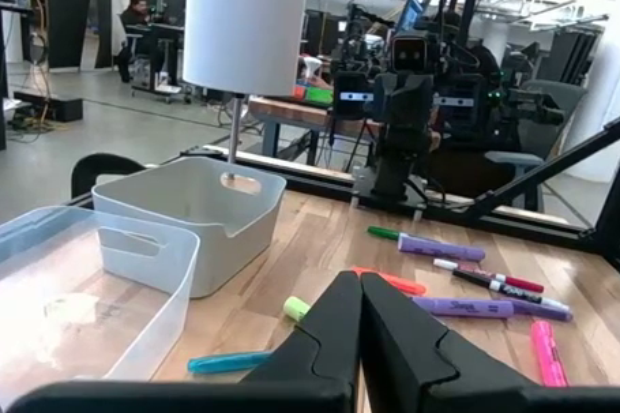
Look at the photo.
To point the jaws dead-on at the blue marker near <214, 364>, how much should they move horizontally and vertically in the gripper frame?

9.2cm left; 15.5cm down

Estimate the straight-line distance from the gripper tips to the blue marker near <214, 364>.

approx. 25.0cm

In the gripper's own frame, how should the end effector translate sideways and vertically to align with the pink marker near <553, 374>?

18.7cm right; 19.8cm down

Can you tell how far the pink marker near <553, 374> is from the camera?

approx. 37.8cm

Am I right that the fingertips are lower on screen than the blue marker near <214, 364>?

no

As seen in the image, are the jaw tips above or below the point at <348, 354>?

above

